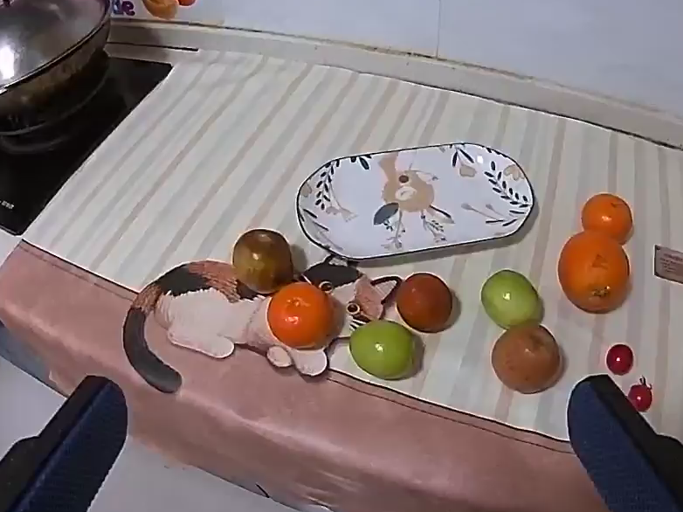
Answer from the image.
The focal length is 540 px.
Q1. Which direction word would mislead someone about where the big orange at pixel (592, 265) is relative to the green fruit at pixel (383, 348), right or left?
A1. left

Q2. If the oval floral plate at pixel (374, 206) and the green fruit at pixel (383, 348) were each laid flat in a case, which would need the shorter case, the green fruit at pixel (383, 348) or the oval floral plate at pixel (374, 206)?
A2. the green fruit

Q3. Would it be wrong to call the oval floral plate at pixel (374, 206) the smaller one compared with the big orange at pixel (592, 265)?
A3. yes

Q4. Suppose each object is pasted where the other one was. Is the green fruit at pixel (383, 348) now to the left or right of the big orange at pixel (592, 265)?
A4. right

